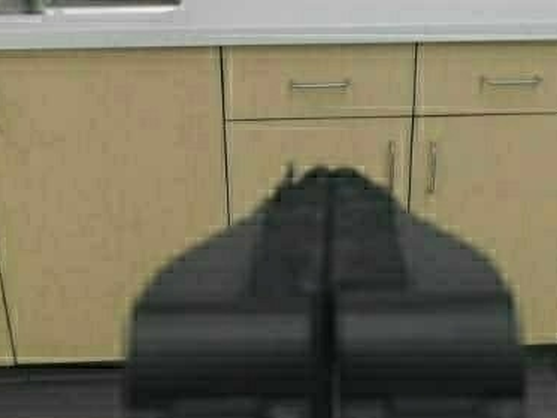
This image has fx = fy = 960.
1. What's the depth of point (469, 160) in this frame? Reply in plain English.
About 6ft from the camera.
2. How far does point (371, 139) lie from the point of view of this shot? Reply in plain English.
Approximately 5ft.
3. How long would a straight line from point (85, 321) to point (371, 139) be? Reply in plain English.
About 2ft.
4. Say the depth of point (29, 182). Reply in plain English.
Depth: 6ft.
5. Camera-to-point (5, 2) range? Reply in plain English.
6ft, roughly.
